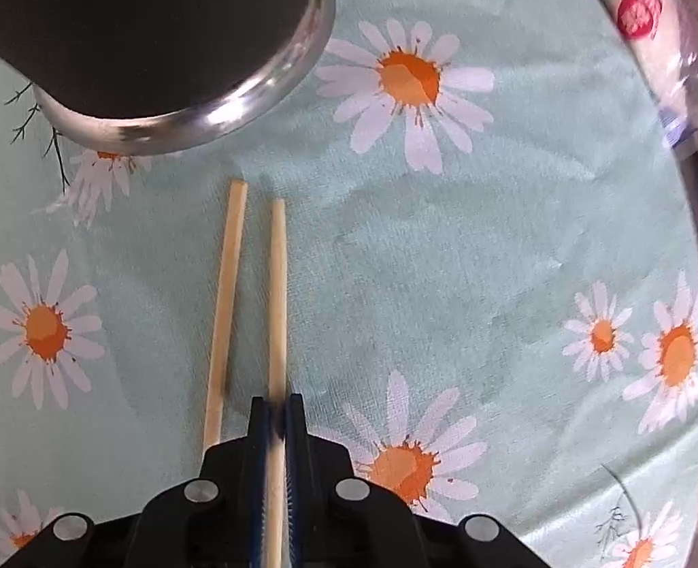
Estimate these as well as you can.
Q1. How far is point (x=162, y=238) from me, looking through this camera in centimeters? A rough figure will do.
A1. 12

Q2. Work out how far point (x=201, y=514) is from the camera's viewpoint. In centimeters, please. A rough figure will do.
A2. 7

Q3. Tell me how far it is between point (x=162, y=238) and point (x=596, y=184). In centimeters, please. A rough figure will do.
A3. 16

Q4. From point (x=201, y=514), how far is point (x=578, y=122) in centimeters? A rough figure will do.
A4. 18

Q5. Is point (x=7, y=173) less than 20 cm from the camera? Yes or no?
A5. Yes

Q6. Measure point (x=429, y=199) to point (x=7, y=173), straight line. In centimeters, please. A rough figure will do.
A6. 15

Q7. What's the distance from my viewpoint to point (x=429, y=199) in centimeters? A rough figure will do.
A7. 13

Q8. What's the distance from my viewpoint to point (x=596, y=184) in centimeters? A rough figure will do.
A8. 14

